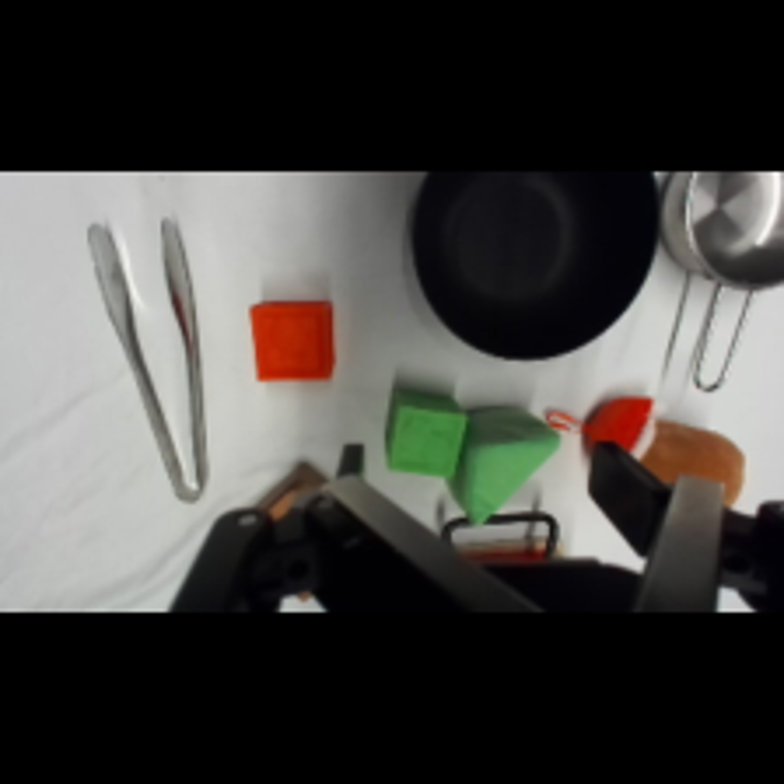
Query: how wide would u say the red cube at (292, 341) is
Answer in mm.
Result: I'd estimate 57 mm.
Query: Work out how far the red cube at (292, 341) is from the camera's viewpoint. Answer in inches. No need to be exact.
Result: Close to 12 in.
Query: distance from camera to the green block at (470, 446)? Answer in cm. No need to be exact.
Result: Maybe 34 cm.
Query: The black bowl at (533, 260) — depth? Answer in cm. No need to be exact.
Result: Approximately 36 cm.
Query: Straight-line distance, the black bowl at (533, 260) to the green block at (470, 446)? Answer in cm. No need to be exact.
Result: Straight line: 17 cm.
